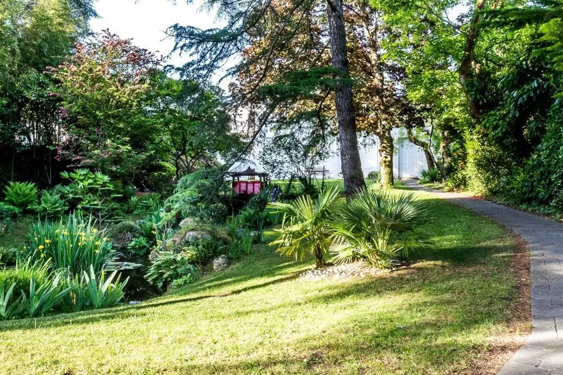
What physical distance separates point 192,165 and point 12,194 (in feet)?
14.2

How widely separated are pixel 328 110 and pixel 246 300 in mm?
5609

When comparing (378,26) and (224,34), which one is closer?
(224,34)

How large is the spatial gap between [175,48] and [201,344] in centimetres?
423

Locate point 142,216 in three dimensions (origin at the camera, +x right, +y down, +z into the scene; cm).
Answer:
(-323, 71, 956)

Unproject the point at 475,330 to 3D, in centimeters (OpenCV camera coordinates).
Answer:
(141, 105, 303)

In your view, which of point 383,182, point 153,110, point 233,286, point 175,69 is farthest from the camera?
point 383,182

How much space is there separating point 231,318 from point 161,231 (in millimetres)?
4639

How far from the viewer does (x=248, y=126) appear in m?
6.61

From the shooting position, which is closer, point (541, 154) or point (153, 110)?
point (541, 154)

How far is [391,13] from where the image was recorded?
1244 centimetres

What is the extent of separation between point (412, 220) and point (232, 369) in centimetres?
302

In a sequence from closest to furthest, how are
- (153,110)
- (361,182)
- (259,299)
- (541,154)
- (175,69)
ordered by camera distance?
1. (259,299)
2. (175,69)
3. (361,182)
4. (541,154)
5. (153,110)

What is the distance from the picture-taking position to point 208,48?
5.80m

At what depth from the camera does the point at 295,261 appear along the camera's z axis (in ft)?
19.6

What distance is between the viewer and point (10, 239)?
25.0 feet

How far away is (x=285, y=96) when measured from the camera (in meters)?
6.04

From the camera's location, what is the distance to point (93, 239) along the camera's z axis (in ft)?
17.7

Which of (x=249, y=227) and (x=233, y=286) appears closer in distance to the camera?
(x=233, y=286)

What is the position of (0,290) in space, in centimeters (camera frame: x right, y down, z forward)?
(-265, 98, 376)

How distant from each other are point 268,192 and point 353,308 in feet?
22.4

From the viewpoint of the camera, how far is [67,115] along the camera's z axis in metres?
10.9

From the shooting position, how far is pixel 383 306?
12.0 feet
